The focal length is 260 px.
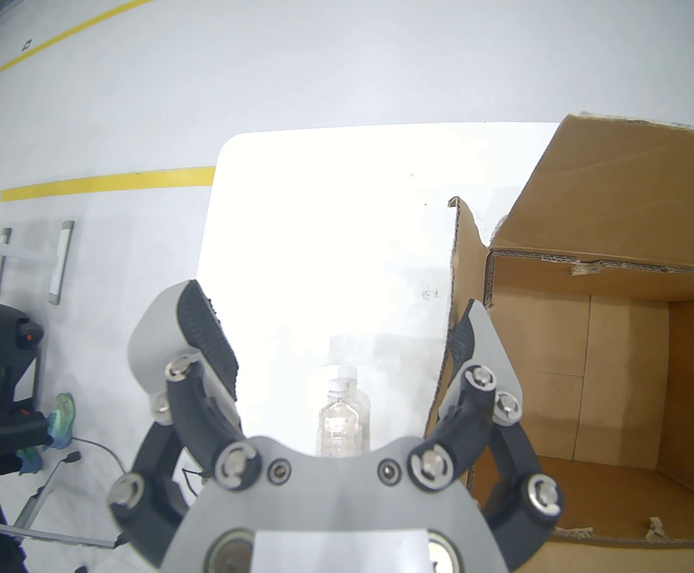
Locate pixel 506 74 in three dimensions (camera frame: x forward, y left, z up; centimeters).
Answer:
(101.2, -70.4, 90.3)

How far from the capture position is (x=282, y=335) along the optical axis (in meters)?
0.423

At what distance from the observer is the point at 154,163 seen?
1317 millimetres

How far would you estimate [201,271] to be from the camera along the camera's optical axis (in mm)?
469

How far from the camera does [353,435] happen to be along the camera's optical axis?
0.339 m

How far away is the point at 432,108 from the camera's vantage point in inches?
41.66

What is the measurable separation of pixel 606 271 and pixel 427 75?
4.145 ft

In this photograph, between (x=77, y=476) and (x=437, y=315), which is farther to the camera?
(x=77, y=476)

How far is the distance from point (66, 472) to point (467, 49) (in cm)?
280.1

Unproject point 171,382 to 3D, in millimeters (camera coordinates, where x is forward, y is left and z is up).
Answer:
(72, 47, -26)

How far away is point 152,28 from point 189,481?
2585 millimetres

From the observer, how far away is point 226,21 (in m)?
1.350

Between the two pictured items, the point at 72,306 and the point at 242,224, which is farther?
the point at 72,306

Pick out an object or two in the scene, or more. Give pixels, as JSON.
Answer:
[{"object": "clear bottle", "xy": [339, 416]}]

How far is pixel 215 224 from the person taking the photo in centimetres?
47.6

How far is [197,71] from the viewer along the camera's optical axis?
4.400 ft

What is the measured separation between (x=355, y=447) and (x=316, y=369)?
0.121 m

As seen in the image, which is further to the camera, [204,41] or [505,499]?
[204,41]
